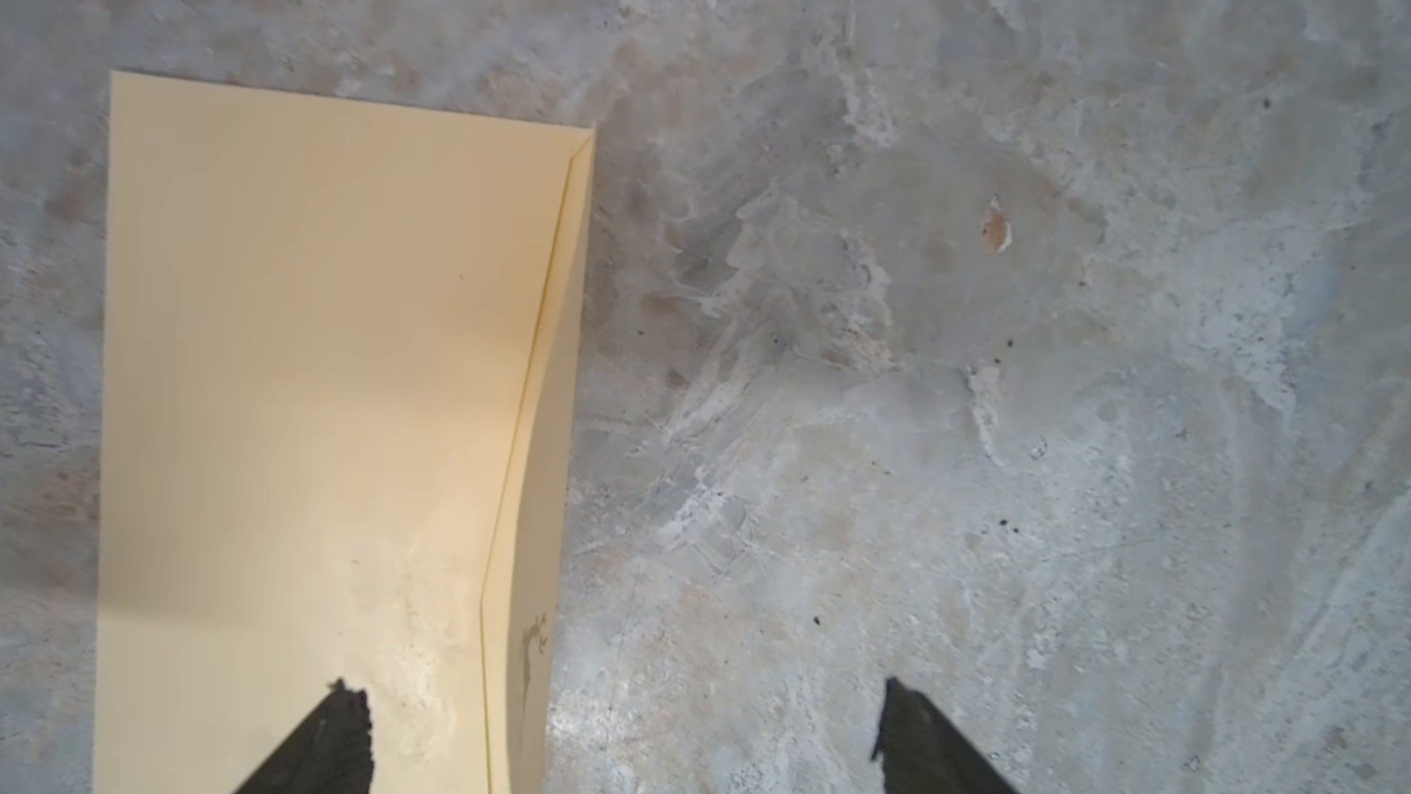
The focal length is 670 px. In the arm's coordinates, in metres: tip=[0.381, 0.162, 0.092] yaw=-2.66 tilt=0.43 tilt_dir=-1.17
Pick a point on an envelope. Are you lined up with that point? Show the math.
Envelope: pixel (345, 251)
Where the gripper would land: (603, 548)
Error right in the picture ~ -0.061 m
Error up in the picture ~ 0.069 m
Picture right, in the arm's axes = (cos(yaw), sin(yaw)) = (cos(-2.66), sin(-2.66)) = (-0.886, -0.463)
Picture up, in the arm's axes = (-sin(yaw), cos(yaw)) = (0.463, -0.886)
Move = error right * picture right + error up * picture up = -0.061 * (-0.886, -0.463) + 0.069 * (0.463, -0.886) = (0.086, -0.033) m
New position = tip + move = (0.381, 0.162) + (0.086, -0.033) = (0.467, 0.129) m
Distance to move = sqrt(0.086**2 + (-0.033)**2) = 0.092 m
Lined up (within 0.02 m)? 0.092 >= 0.02, so no
